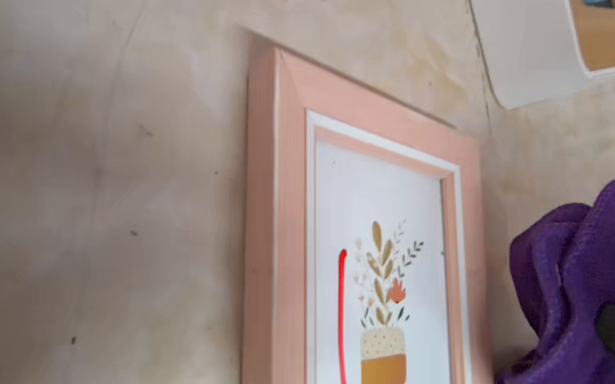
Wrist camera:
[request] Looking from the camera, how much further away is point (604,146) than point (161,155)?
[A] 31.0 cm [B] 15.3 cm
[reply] [A]
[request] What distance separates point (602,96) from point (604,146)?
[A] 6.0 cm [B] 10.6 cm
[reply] [A]
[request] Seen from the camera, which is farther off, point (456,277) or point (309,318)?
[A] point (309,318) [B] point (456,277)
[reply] [B]
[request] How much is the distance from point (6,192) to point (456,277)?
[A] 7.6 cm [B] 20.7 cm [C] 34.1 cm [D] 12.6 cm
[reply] [B]
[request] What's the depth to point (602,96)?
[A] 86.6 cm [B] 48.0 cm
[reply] [B]
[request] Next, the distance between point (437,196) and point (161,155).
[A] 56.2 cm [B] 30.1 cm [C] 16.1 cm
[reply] [C]
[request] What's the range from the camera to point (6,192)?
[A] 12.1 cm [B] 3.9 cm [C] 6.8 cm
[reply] [A]
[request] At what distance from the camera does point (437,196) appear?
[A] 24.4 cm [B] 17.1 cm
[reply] [A]
